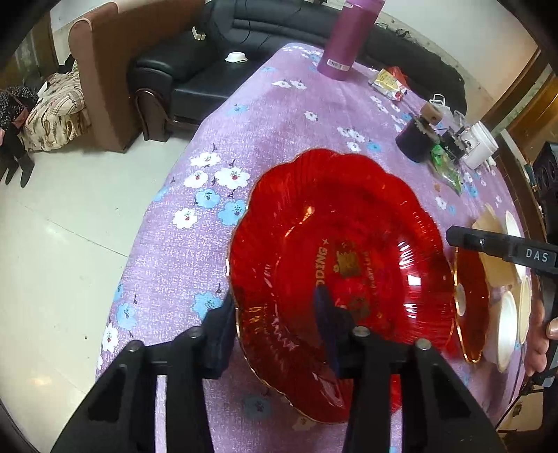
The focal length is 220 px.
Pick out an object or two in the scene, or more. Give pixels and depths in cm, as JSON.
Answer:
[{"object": "red plate", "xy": [349, 251], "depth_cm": 17.7}, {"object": "table", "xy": [279, 115], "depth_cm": 22.0}]

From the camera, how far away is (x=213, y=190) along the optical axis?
165mm

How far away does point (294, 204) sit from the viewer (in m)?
0.155

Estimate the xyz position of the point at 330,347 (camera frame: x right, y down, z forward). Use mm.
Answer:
(21, 46, 76)

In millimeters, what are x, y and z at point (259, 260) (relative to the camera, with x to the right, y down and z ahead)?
(-12, 16, 136)

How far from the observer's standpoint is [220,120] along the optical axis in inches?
7.94

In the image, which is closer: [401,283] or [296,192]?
[296,192]

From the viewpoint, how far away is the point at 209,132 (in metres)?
0.192

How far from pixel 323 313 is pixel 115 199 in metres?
1.209

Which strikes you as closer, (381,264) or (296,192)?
(296,192)

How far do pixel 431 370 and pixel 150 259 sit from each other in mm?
177

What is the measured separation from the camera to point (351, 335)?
0.075 meters

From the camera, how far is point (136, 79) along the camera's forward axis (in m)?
0.685

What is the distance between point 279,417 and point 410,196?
0.215 m

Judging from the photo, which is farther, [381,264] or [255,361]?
[381,264]

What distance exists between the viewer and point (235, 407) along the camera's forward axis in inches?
4.43

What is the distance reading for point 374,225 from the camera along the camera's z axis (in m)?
0.183

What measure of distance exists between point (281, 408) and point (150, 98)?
1.260 meters
